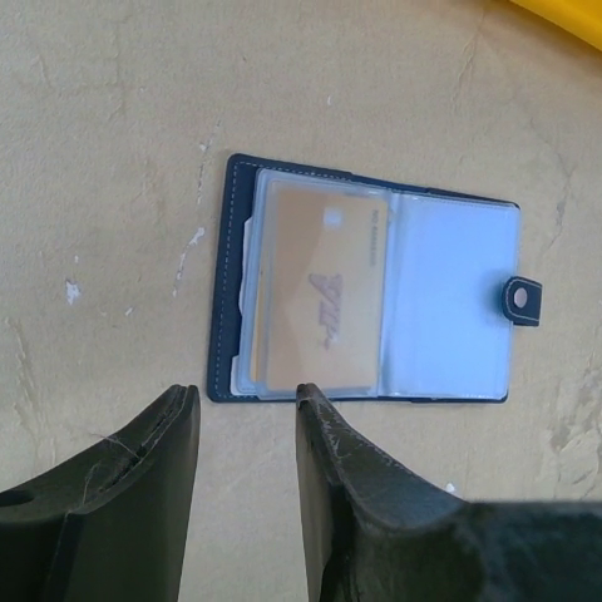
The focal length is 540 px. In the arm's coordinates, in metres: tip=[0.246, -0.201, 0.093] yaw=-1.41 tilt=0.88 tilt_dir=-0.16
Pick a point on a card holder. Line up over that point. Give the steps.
Card holder: at (366, 264)
Spot straight below the gripper: (183, 364)
Error right in the image ≈ 0.081 m
Error up in the image ≈ 0.043 m
Image right, in the arm's axes = (cos(yaw), sin(yaw)) = (cos(-1.41), sin(-1.41)) = (0.160, -0.987)
Image up, in the arm's axes = (-sin(yaw), cos(yaw)) = (0.987, 0.160)
Move = error right · image right + error up · image up = 0.081 · (0.160, -0.987) + 0.043 · (0.987, 0.160) = (0.055, -0.073) m
Target = tip + move = (0.246, -0.201) + (0.055, -0.073) = (0.301, -0.274) m
Length of the move = √(0.055² + (-0.073)²) = 0.091 m
Lined up already (within 0.02 m)? 0.091 ≥ 0.02, so no
